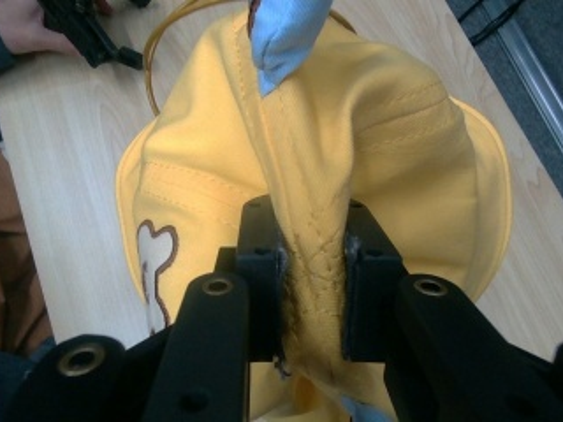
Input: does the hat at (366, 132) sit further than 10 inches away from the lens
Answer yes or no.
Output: no
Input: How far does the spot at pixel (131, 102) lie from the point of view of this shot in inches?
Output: 18.3 inches
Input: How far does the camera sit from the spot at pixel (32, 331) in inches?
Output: 17.7 inches
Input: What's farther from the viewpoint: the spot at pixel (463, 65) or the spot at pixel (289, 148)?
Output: the spot at pixel (463, 65)
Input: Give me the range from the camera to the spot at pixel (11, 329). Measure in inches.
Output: 17.2 inches
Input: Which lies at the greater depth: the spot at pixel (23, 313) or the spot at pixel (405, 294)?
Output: the spot at pixel (23, 313)
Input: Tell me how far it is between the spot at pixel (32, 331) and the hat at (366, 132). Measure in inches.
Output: 19.7 inches
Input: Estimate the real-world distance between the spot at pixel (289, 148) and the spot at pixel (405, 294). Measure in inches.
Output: 1.5 inches
